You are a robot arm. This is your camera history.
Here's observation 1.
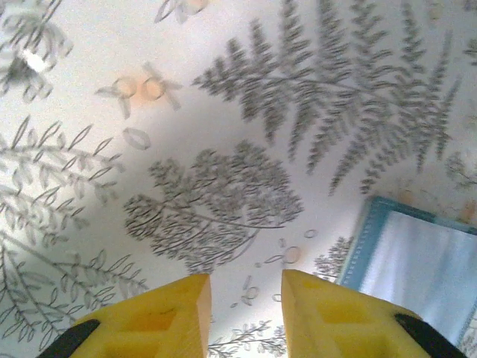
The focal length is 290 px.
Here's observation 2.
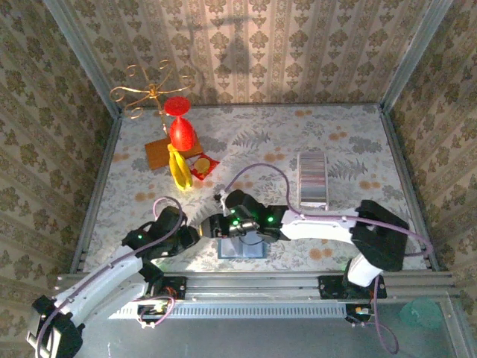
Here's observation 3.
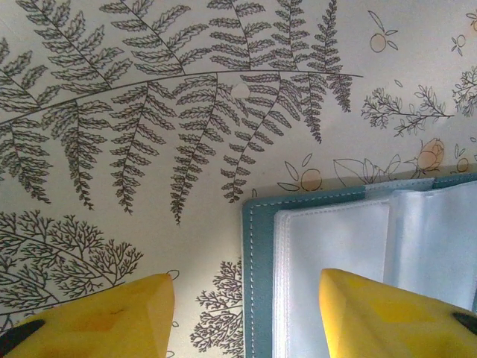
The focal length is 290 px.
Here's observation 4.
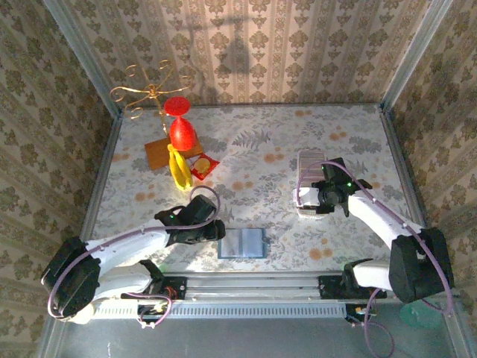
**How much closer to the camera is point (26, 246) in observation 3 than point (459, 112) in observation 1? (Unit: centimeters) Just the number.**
8.1

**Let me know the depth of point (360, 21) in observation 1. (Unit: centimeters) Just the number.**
12.9

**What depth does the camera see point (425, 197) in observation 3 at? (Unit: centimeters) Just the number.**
13.7

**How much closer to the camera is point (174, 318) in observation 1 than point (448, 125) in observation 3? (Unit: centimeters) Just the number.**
8.5

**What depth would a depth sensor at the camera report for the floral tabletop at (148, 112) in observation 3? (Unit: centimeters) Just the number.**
9.9

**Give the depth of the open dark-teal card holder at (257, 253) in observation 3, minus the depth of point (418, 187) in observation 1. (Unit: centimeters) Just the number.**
-5.1

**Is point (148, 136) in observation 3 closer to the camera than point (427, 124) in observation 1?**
yes

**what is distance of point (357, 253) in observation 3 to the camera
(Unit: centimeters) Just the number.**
13.1

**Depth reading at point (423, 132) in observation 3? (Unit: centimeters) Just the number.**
14.4

